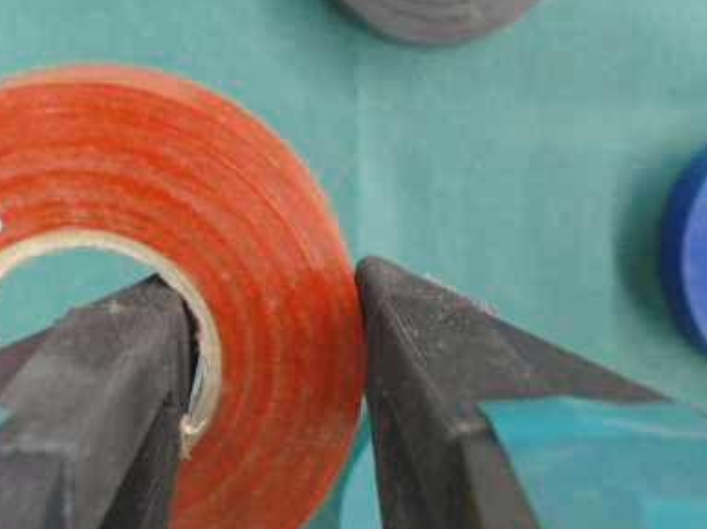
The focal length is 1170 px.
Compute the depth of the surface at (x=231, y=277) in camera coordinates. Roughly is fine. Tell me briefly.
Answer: Somewhere near 14 cm.
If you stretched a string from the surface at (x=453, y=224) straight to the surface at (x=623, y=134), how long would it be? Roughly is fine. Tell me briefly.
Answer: Roughly 5 cm in a straight line.
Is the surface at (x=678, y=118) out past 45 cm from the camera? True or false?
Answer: false
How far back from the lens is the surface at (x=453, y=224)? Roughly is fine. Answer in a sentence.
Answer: The depth is 32 cm.
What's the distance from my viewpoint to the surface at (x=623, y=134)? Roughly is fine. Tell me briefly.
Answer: Close to 32 cm.
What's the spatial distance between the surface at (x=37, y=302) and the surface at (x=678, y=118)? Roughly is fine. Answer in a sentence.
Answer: It comes to 18 cm.
